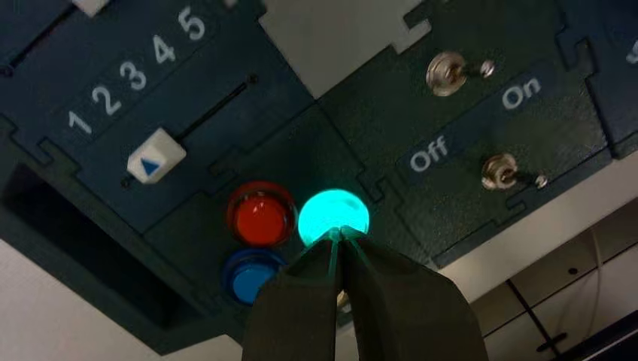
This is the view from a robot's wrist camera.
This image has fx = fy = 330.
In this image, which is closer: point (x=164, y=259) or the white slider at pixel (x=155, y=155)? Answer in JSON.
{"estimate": "white slider at pixel (x=155, y=155)"}
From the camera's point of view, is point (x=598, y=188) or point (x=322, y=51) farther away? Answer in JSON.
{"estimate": "point (x=598, y=188)"}
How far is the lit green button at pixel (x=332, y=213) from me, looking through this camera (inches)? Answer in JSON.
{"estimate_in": 5.8}
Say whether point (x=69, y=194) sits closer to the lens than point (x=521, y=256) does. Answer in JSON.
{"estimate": true}
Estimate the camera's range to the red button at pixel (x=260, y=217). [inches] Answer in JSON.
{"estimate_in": 5.6}
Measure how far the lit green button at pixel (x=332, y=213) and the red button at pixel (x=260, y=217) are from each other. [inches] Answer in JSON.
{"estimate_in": 1.2}
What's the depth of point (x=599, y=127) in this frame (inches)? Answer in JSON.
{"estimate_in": 5.9}
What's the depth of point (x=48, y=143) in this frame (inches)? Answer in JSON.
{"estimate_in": 5.2}
